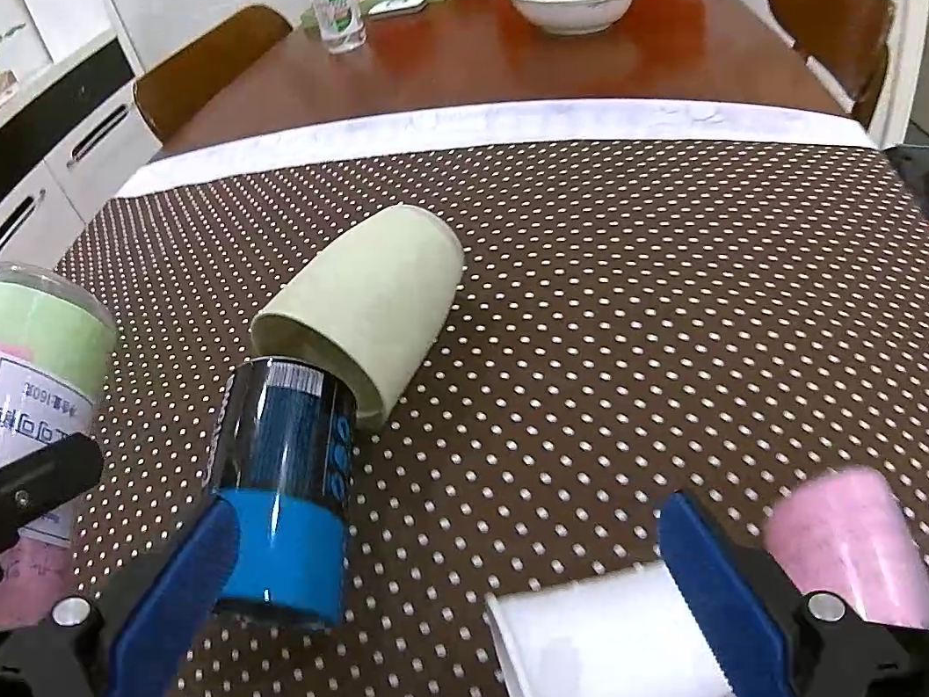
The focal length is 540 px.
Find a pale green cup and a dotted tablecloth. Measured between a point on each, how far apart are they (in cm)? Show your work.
Pale green cup: pixel (366, 314), depth ≈ 23.1 cm
Dotted tablecloth: pixel (621, 295), depth ≈ 28.8 cm
Offset across the image ≈ 13.1 cm
Depth offset = 28.8 - 23.1 = 5.7 cm
Straight-line distance = √(offset across the image² + depth offset²) = √(13.1² + 5.7²) = 14.3 cm
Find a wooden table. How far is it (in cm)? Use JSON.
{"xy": [490, 67], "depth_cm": 54.0}
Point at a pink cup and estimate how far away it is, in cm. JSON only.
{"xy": [850, 552], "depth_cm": 13.0}
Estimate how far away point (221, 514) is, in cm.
10.1
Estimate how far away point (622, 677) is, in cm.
12.3
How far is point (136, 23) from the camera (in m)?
1.150
